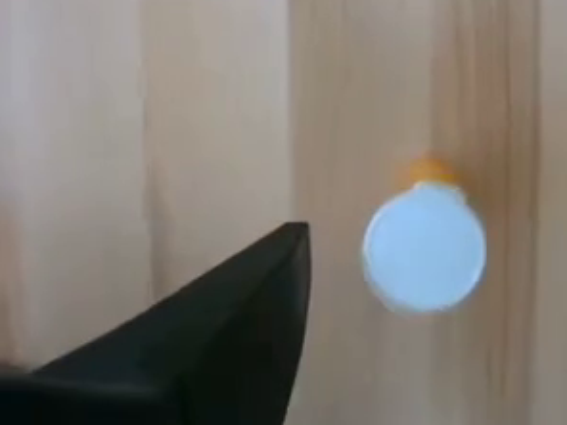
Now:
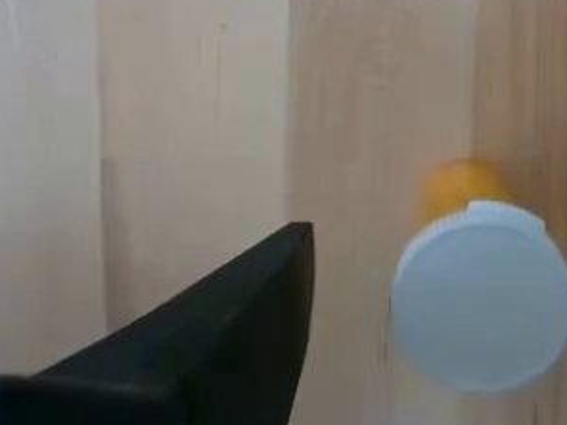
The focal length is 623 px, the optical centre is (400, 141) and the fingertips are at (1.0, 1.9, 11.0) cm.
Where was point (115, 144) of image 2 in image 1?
[156, 150]
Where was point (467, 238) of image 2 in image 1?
[411, 208]
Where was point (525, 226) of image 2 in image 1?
[453, 197]
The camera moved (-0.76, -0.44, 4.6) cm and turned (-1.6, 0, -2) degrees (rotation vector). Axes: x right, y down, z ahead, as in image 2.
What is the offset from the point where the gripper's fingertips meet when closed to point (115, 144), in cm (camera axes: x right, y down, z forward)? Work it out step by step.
Same point in image 1: (156, 150)
Lens distortion: small
Without the rotation = (156, 150) rotated by (1.6, 0, 2) degrees = (156, 124)
Parallax in x = 156 − 115 = 41 px
Pixels from centre = 156 − 400 = -244 px
Depth = (focal length × move right − pixels from centre × move ahead) ÷ parallax = (623 × (-0.76) − (-244) × 4.6) ÷ 41 = (-473.48 − (-1122.4)) ÷ 41 = 648.92 ÷ 41 = 15.8 cm
Right of the camera = (x − centre x) × depth ÷ focal length = (115 − 400) × 15.8 ÷ 623 = -7.2 cm
Down from the camera = (y − centre y) × depth ÷ focal length = (144 − 141) × 15.8 ÷ 623 = 0.1 cm
Offset = (right, down, depth) − fingertips = (-7.2, 0.1, 15.8) − (1.0, 1.9, 11.0) = (-8.2, -1.8, 4.8) cm
Would the fingertips close on that exact spot? no
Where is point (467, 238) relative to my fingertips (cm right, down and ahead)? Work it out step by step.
Same point in image 1: (411, 208)
Lens distortion: small
Without the rotation = (411, 208) rotated by (1.6, 0, 2) degrees = (409, 191)
Parallax in x = 409 − 467 = -58 px
Pixels from centre = 409 − 400 = 9 px
Depth = (focal length × move right − pixels from centre × move ahead) ÷ parallax = (623 × (-0.76) − 9 × 4.6) ÷ (-58) = (-473.48 − 41.4) ÷ (-58) = -514.88 ÷ (-58) = 8.9 cm
Right of the camera = (x − centre x) × depth ÷ focal length = (467 − 400) × 8.9 ÷ 623 = 1.0 cm
Down from the camera = (y − centre y) × depth ÷ focal length = (238 − 141) × 8.9 ÷ 623 = 1.4 cm
Offset = (right, down, depth) − fingertips = (1.0, 1.4, 8.9) − (1.0, 1.9, 11.0) = (0.0, -0.5, -2.1) cm
Would the fingertips close on that exact spot? maybe
